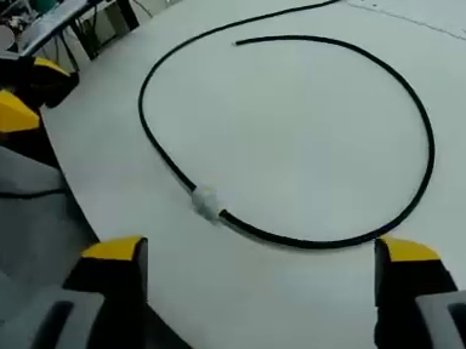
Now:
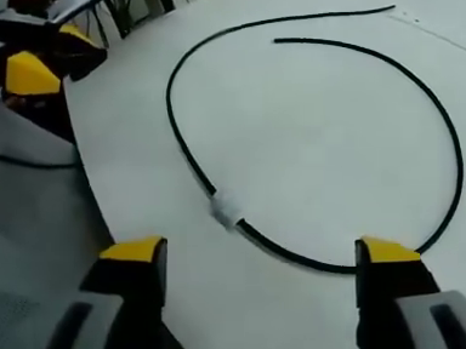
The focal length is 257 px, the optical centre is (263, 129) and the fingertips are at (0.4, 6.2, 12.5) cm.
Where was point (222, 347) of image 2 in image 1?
[223, 343]
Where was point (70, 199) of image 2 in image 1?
[63, 225]
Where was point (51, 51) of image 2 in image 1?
[27, 85]
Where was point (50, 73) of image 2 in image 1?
[29, 110]
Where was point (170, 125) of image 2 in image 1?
[146, 135]
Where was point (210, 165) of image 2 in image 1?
[189, 166]
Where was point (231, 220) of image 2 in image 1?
[214, 212]
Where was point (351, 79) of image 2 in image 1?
[315, 69]
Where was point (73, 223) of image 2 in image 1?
[69, 250]
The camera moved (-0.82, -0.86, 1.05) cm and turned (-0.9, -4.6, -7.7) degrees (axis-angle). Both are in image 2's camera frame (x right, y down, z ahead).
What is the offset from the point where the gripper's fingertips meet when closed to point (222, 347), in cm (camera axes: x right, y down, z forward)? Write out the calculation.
In image 1: (223, 343)
Lens distortion: too large to triangulate
Depth by eye ≈ 13.5 cm
Right of the camera ≈ -3.0 cm
Down from the camera ≈ 16.0 cm
Offset = (right, down, depth) - fingertips = (-3.0, 16.0, 13.5) - (0.4, 6.2, 12.5) = (-3.4, 9.8, 1.0) cm
If I closed now, would that point be between the fingertips? no
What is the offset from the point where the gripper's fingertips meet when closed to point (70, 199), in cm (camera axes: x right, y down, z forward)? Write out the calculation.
In image 1: (63, 225)
Lens distortion: too large to triangulate
Depth by eye ≈ 22.9 cm
Right of the camera ≈ -22.4 cm
Down from the camera ≈ 8.2 cm
Offset = (right, down, depth) - fingertips = (-22.4, 8.2, 22.9) - (0.4, 6.2, 12.5) = (-22.8, 2.0, 10.4) cm
If I closed now, would that point be between the fingertips? no
